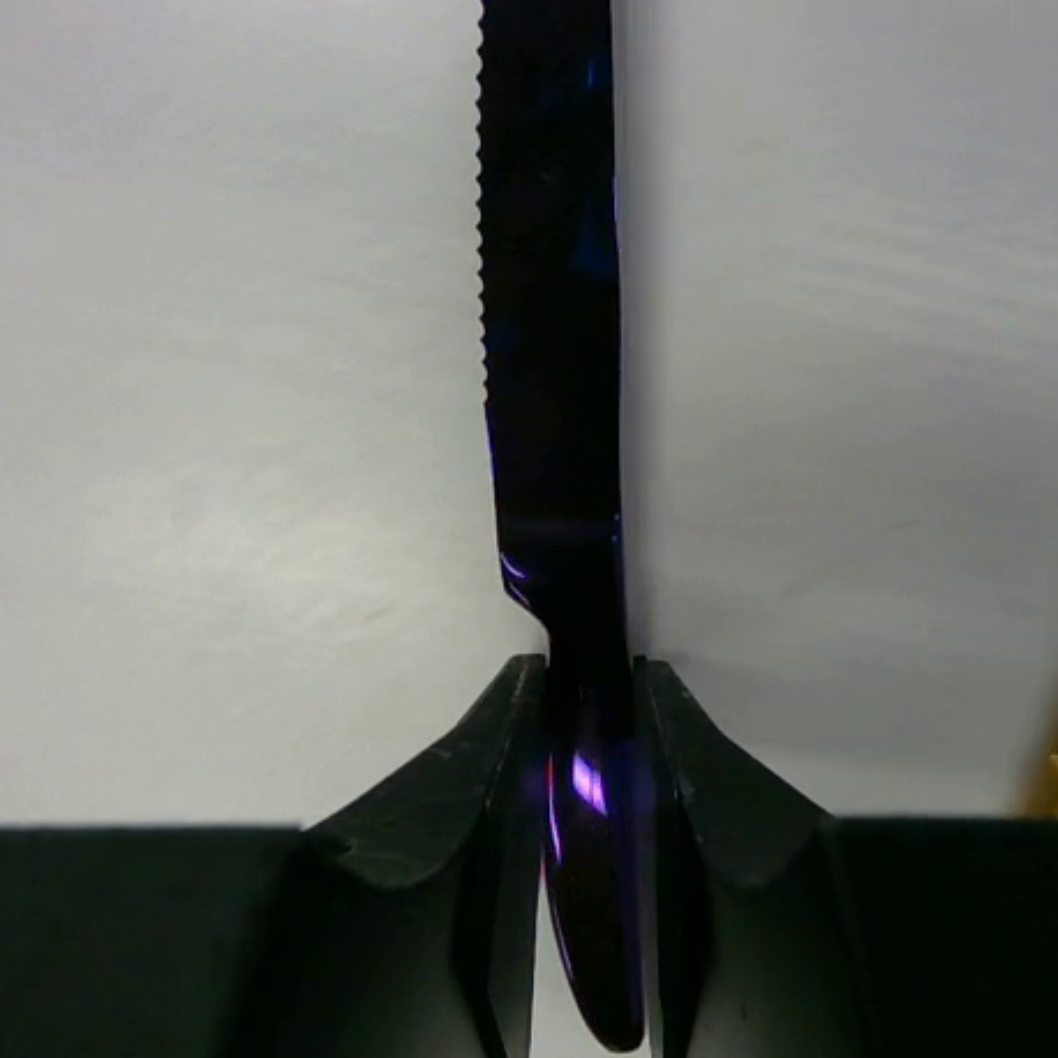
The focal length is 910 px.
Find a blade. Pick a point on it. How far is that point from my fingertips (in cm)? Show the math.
Where the fingertips would meet: at (588, 678), depth ≈ 14.9 cm
Blade: at (546, 132), depth ≈ 12.4 cm
Forward = object depth - fingertip depth = 12.4 - 14.9 = -2.5 cm
Right of the fingertips ≈ -0.6 cm
Down from the fingertips ≈ -7.8 cm
Total distance = √(forward² + right² + down²) = √((-2.5)² + (-0.6)² + (-7.8)²) = 8.2 cm
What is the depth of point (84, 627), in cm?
16.2
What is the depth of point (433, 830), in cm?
7.8
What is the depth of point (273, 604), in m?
0.157
